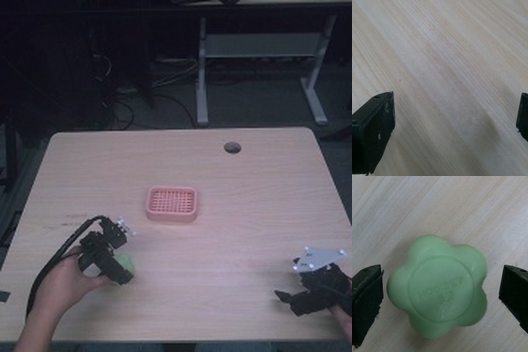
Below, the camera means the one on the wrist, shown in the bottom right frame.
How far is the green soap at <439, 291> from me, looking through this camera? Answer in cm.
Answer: 9.3 cm
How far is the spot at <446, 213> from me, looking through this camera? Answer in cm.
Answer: 12.6 cm
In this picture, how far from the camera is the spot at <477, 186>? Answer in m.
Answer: 0.127 m
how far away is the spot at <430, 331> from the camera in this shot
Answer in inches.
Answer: 3.8 in
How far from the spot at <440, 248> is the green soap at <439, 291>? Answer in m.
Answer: 0.025 m
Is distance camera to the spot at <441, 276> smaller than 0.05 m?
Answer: No
